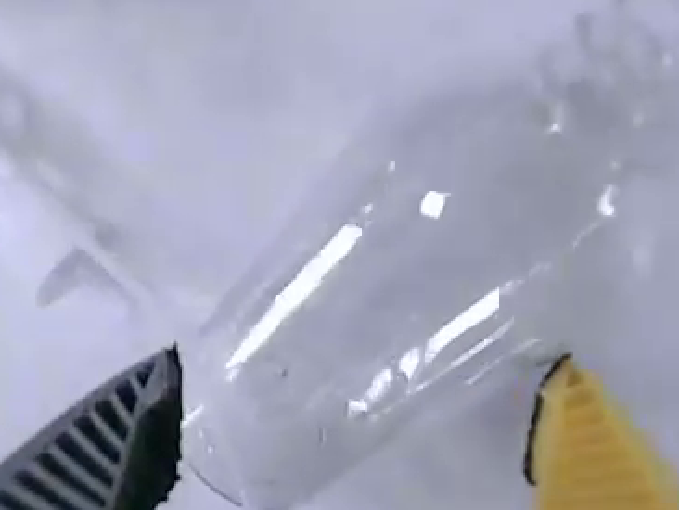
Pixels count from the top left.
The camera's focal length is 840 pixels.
How much more distant from the viewpoint is the spot at pixel 334,382 than the spot at pixel 242,138, in centimetres? 2.4
How much more distant from the viewpoint is the spot at pixel 210,269 than the spot at pixel 509,158, in centimetres? 4.2
How much more distant from the viewpoint is the spot at pixel 80,75 than the spot at pixel 639,125, in centimetres? 4.0
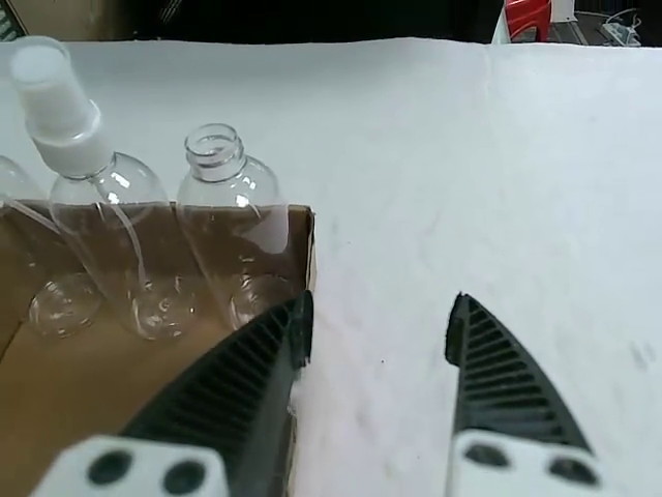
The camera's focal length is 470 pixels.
How much more distant from the viewpoint is the spot at pixel 503,301 than the spot at pixel 529,437, in centimetres? 16.8
How much more distant from the viewpoint is the spot at pixel 187,129 than the spot at pixel 347,340, in centimetres? 11.7
